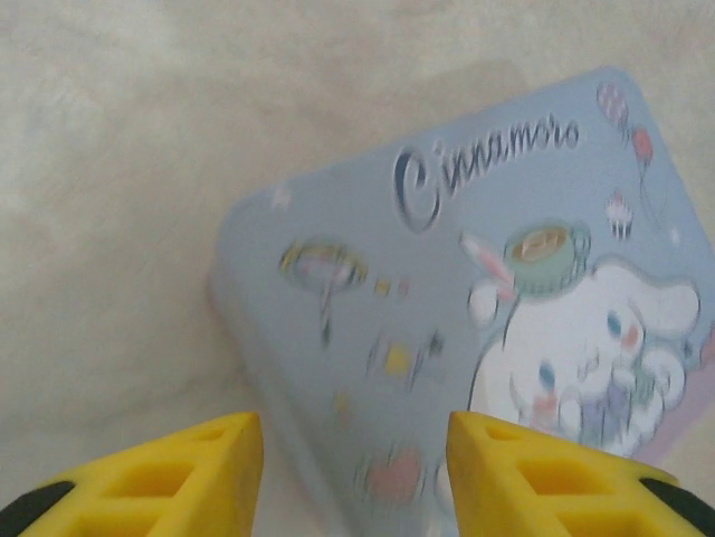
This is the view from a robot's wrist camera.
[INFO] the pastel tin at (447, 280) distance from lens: 4.7 in
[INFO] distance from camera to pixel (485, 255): 5.0 in
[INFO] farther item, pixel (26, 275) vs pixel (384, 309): pixel (26, 275)
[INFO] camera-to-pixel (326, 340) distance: 4.2 in
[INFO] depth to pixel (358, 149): 8.1 in
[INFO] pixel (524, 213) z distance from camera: 5.3 in
